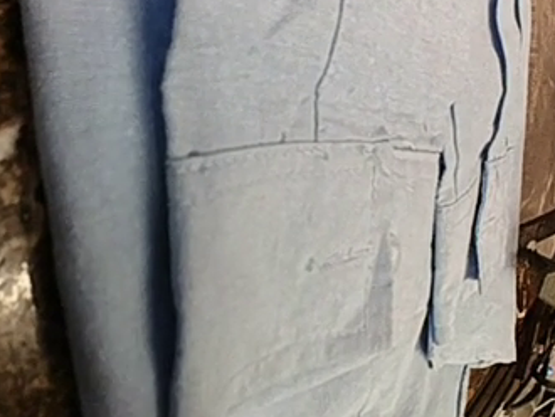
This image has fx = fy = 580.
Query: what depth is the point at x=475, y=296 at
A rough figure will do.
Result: It's about 23 cm away.
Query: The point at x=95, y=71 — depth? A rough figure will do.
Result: About 8 cm from the camera.
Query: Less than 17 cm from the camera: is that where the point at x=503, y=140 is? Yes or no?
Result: no
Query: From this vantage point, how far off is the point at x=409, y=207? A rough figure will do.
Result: Estimated at 17 cm.
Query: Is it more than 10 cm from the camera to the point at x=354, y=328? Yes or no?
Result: yes
